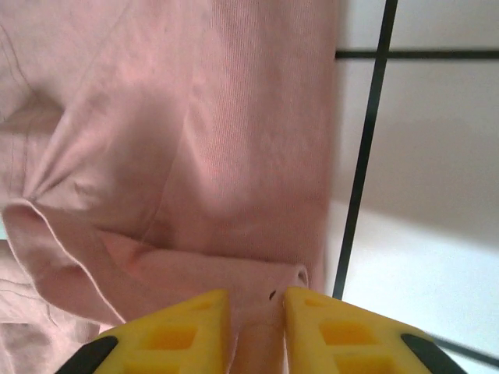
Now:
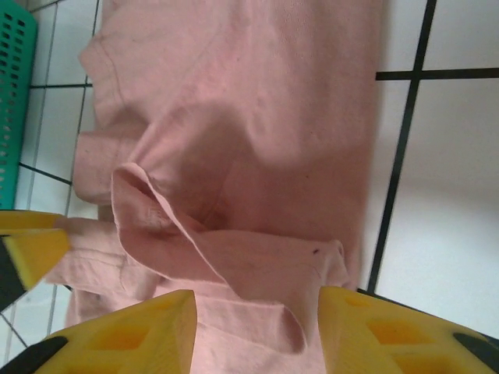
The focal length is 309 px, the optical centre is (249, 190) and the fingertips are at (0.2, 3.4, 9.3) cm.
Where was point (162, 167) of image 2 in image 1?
[86, 168]
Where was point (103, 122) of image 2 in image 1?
[3, 109]
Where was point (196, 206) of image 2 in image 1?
[133, 216]
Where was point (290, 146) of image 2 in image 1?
[238, 148]
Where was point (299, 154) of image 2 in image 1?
[249, 158]
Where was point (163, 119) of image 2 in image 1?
[79, 109]
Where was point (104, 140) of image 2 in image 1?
[6, 137]
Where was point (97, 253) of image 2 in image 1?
[6, 283]
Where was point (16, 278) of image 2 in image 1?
out of view
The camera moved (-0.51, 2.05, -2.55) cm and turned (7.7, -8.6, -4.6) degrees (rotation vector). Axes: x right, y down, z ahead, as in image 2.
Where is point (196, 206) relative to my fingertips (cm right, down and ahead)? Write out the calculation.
Same point in image 1: (133, 216)
Lens distortion: small
With the camera's turn undone = (133, 216) rotated by (-7.7, 8.6, 4.6) degrees = (179, 249)
Disparity in y = 249 - 206 = 43 px
Pixels from centre = 249 - 190 = 59 px
Depth = (focal length * move down - pixels from centre * move ahead) / disparity = (309 * 2.05 - 59 * (-2.55)) / 43 = (633.45 - (-150.45)) / 43 = 783.9 / 43 = 18.2 cm
Right of the camera = (x - centre x) * depth / focal length = (196 - 249) * 18.2 / 309 = -3.1 cm
Down from the camera = (y - centre y) * depth / focal length = (206 - 190) * 18.2 / 309 = 0.9 cm
Offset = (right, down, depth) - fingertips = (-3.1, 0.9, 18.2) - (0.2, 3.4, 9.3) = (-3.3, -2.5, 8.9) cm
Between the fingers? no
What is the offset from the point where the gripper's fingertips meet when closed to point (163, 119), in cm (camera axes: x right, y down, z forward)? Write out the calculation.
Same point in image 1: (79, 109)
Lens distortion: small
With the camera's turn undone = (79, 109) rotated by (-7.7, 8.6, 4.6) degrees = (143, 146)
Disparity in y = 146 - 119 = 27 px
Pixels from centre = 146 - 190 = -44 px
Depth = (focal length * move down - pixels from centre * move ahead) / disparity = (309 * 2.05 - (-44) * (-2.55)) / 27 = (633.45 - 112.2) / 27 = 521.25 / 27 = 19.3 cm
Right of the camera = (x - centre x) * depth / focal length = (163 - 249) * 19.3 / 309 = -5.4 cm
Down from the camera = (y - centre y) * depth / focal length = (119 - 190) * 19.3 / 309 = -4.4 cm
Offset = (right, down, depth) - fingertips = (-5.4, -4.4, 19.3) - (0.2, 3.4, 9.3) = (-5.6, -7.8, 10.0) cm
Between the fingers? no
